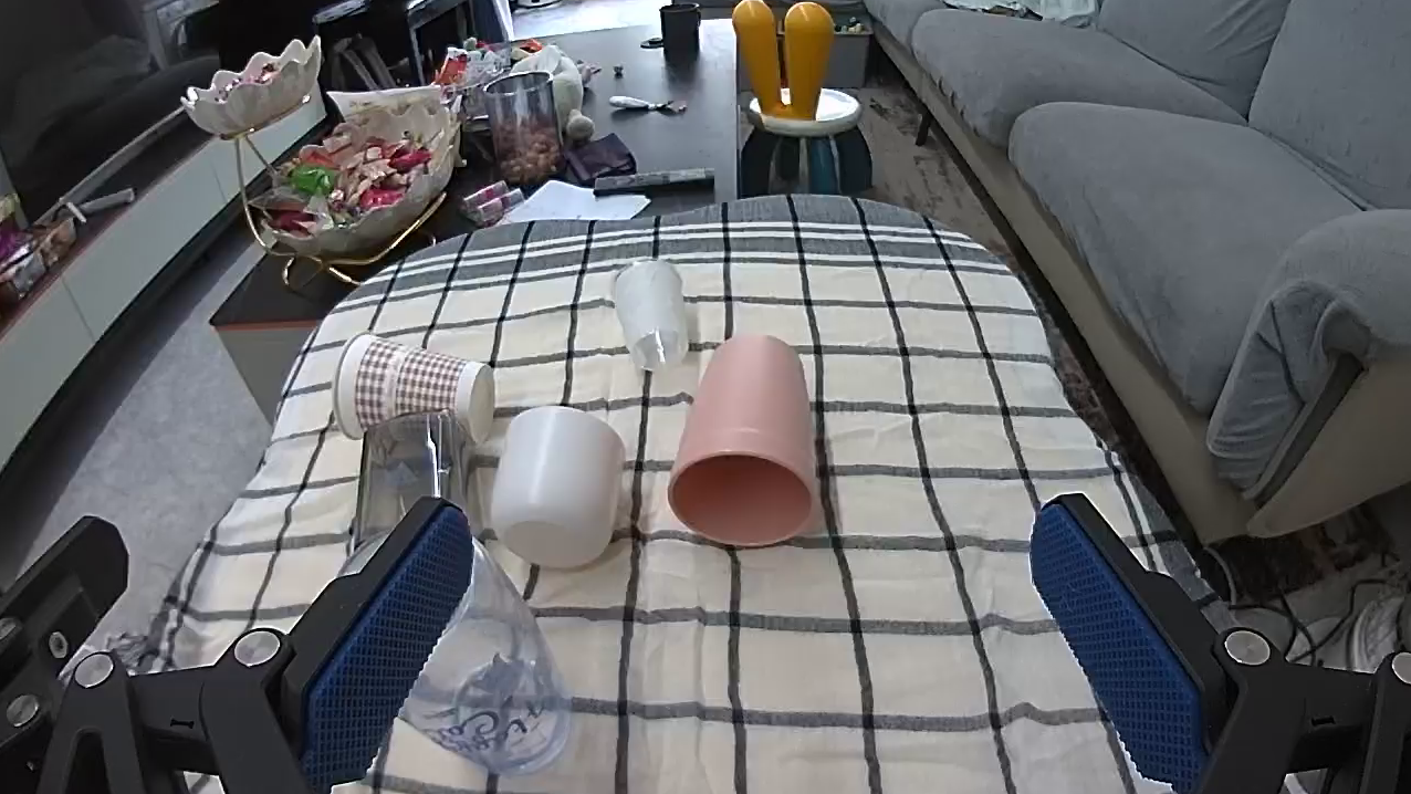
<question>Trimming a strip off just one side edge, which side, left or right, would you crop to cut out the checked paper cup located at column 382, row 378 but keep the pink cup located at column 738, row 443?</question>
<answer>left</answer>
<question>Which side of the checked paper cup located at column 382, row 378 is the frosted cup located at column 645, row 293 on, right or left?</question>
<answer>right</answer>
